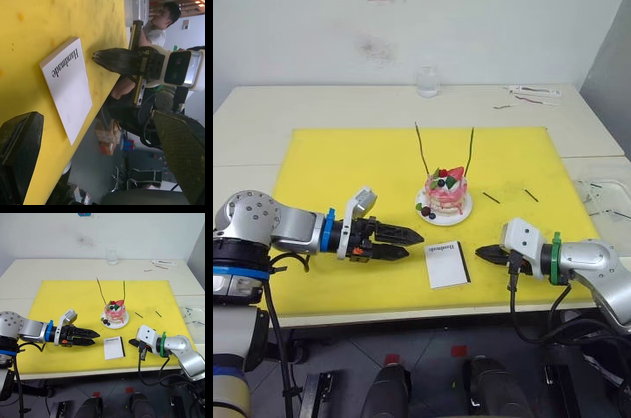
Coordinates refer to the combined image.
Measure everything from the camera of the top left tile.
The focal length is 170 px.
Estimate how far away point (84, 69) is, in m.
0.193
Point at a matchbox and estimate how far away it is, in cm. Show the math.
Position in the image: (67, 88)
Edges: (59, 47), (76, 137)
Size in pixels = sqrt((76 - 59)^2 + (137 - 47)^2) = 92 px
Actual size ≈ 9.2 cm
Distance from the camera = focal length * actual size / size in pixels = 170 * 9.2 / 92 = 17.0 cm
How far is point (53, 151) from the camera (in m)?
0.152
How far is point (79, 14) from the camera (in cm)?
19.2
